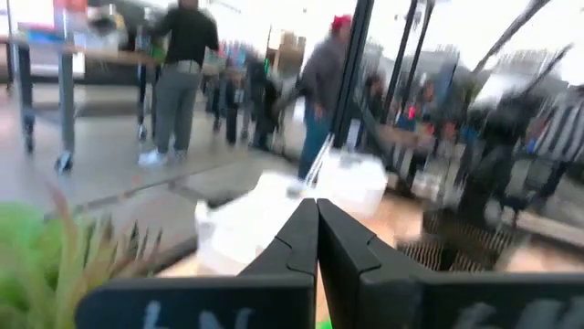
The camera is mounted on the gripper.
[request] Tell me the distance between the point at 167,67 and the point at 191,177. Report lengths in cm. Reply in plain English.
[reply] As the crow flies, the point at 167,67 to the point at 191,177 is 102.2cm.
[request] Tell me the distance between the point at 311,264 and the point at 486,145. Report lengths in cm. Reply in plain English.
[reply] As the crow flies, the point at 311,264 to the point at 486,145 is 59.3cm.
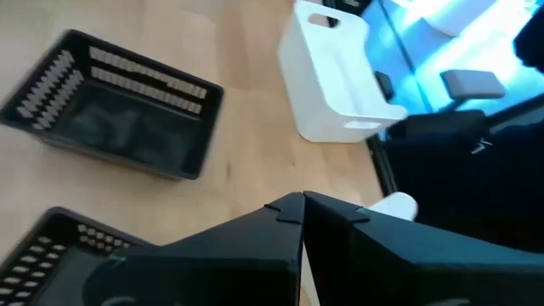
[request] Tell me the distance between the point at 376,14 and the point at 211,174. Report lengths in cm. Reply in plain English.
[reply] As the crow flies, the point at 376,14 to the point at 211,174 is 315.1cm.
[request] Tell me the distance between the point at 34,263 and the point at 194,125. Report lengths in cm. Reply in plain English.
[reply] As the crow flies, the point at 34,263 to the point at 194,125 is 19.6cm.
